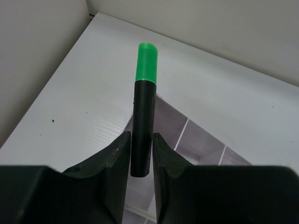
> Is it the white grid box at (201, 140) or the green highlighter at (145, 93) that's closer to the gripper fingers? Reply in plain English.
Of the white grid box at (201, 140) and the green highlighter at (145, 93), the one with less distance to the fingertips is the green highlighter.
